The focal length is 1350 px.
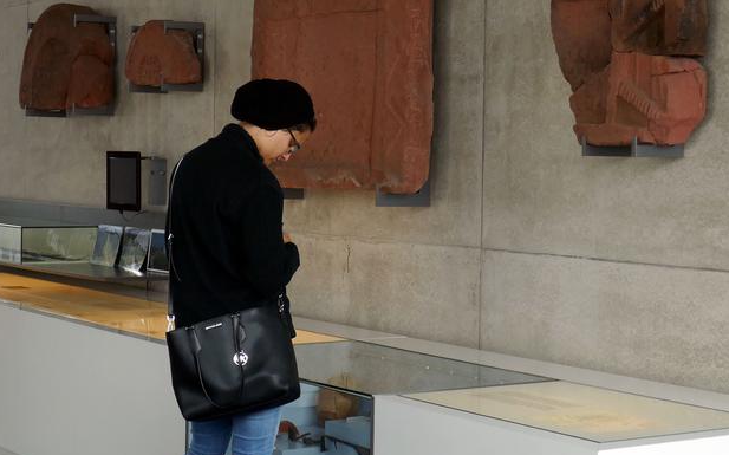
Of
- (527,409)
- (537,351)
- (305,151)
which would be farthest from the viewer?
(305,151)

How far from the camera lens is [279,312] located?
13.1ft

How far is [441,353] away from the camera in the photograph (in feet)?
16.1

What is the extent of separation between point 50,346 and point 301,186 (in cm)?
135

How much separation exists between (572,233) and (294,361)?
1250 mm

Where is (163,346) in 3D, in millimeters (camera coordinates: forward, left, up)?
(5130, 764, -454)

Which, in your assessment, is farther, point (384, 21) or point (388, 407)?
point (384, 21)

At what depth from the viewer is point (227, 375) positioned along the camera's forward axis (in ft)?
12.8

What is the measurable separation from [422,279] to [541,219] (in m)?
0.76

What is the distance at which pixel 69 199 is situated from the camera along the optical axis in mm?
8330

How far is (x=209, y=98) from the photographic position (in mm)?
6872

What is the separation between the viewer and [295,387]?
4004 mm

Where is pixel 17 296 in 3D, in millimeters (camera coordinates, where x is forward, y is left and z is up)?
(6917, 1774, -351)

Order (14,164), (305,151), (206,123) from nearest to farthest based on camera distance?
(305,151) < (206,123) < (14,164)

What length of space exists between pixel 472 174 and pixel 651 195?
0.96 metres

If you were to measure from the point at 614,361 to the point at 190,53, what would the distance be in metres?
3.12

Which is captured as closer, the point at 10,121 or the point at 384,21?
the point at 384,21

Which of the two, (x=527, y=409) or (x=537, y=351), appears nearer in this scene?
(x=527, y=409)

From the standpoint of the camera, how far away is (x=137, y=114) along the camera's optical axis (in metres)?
7.58

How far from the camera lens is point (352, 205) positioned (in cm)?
591

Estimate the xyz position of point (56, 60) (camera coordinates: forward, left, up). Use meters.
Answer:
(8.08, 1.83, 0.99)

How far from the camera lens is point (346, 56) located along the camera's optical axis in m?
5.54

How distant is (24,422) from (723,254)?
3.57 metres
